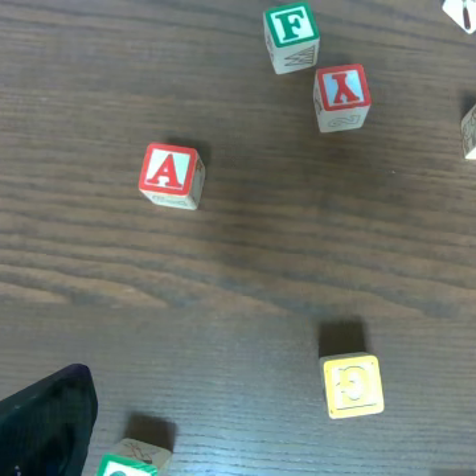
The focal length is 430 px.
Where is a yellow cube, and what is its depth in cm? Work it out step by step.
Location: (348, 370)
Edge pixels: (348, 355), (356, 415)
Size in pixels = sqrt((356 - 348)^2 + (415 - 355)^2) = 61 px
Real size: about 3.2 cm
Depth = focal length * real size / size in pixels = 430 * 3.2 / 61 = 22.6 cm
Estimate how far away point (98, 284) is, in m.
0.265
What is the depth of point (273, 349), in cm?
26.2
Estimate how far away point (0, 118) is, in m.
0.283
